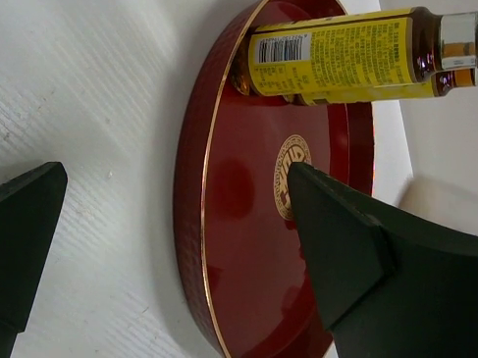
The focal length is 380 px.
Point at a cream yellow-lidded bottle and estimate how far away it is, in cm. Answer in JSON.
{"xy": [398, 46], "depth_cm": 17.5}
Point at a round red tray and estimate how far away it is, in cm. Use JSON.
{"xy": [249, 294], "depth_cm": 26.6}
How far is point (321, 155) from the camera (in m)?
0.361
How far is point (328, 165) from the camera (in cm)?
37.8
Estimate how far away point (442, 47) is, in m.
0.171
